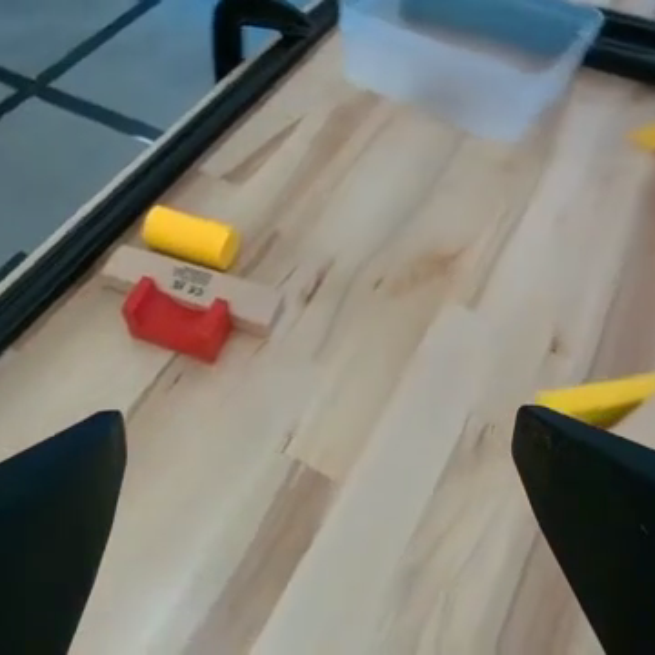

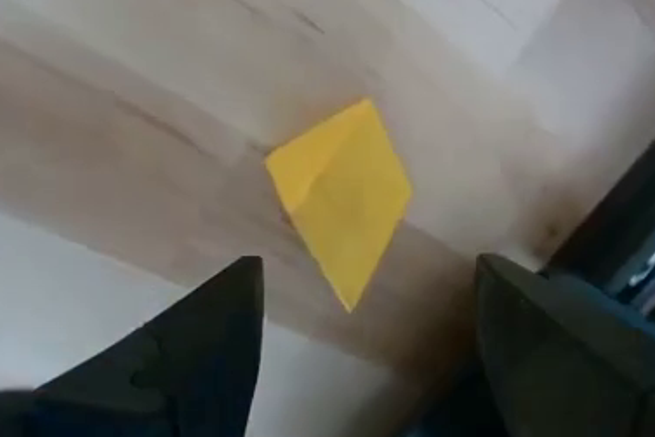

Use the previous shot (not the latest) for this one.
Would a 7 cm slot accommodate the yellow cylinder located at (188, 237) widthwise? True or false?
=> True.
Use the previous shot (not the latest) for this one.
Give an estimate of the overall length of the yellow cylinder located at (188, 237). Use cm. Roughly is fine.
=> 7 cm.
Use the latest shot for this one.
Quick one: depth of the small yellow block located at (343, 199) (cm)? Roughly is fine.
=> 15 cm.
